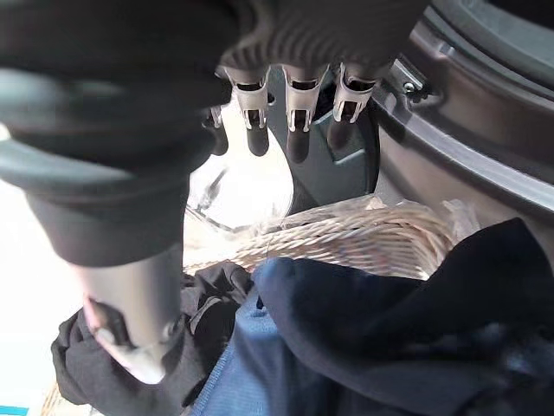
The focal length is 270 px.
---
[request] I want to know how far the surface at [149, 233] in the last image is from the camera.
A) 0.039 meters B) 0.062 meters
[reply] B) 0.062 meters
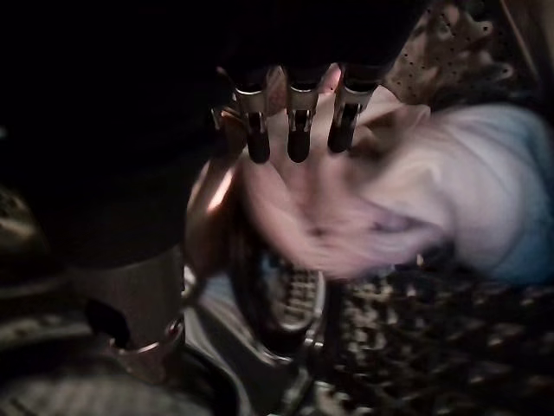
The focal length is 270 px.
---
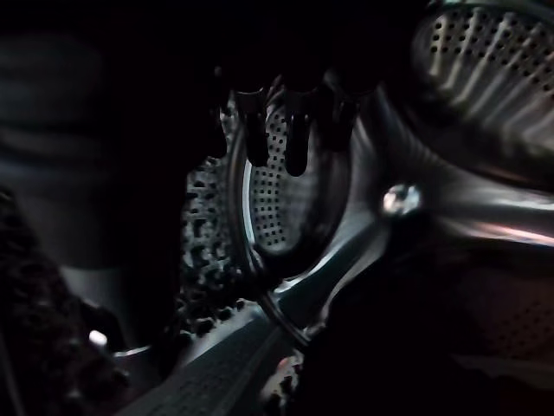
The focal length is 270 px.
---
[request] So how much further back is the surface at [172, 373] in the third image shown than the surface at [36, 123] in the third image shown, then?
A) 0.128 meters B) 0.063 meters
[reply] B) 0.063 meters
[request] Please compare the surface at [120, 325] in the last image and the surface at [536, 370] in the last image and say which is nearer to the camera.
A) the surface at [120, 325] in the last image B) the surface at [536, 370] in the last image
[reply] A) the surface at [120, 325] in the last image
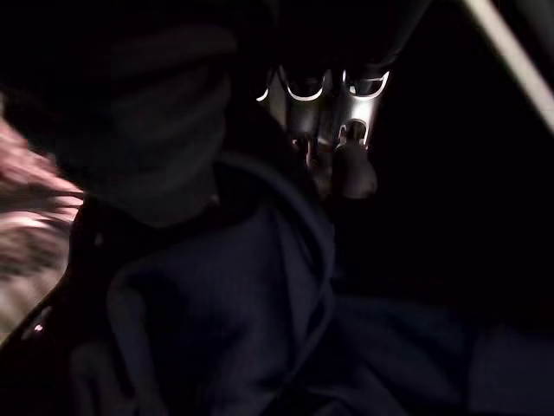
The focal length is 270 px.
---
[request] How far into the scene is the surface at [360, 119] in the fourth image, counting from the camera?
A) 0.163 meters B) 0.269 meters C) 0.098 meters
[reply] C) 0.098 meters
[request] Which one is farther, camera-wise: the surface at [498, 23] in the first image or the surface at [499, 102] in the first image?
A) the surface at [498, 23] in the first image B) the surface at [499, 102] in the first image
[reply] B) the surface at [499, 102] in the first image
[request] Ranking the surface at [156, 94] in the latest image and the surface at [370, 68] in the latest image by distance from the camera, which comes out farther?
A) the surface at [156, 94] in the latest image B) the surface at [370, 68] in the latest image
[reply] B) the surface at [370, 68] in the latest image
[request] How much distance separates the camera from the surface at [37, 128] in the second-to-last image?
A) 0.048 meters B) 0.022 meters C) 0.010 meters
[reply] A) 0.048 meters
